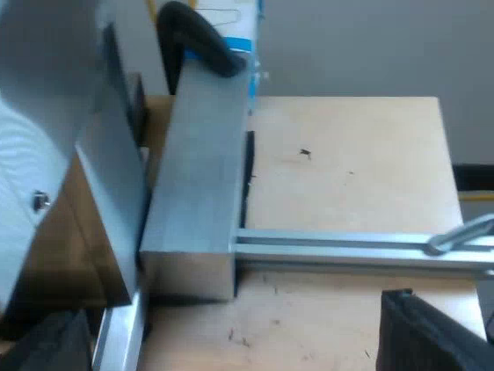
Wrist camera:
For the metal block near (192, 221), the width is 0.079 meters.
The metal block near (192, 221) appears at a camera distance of 0.471 meters.
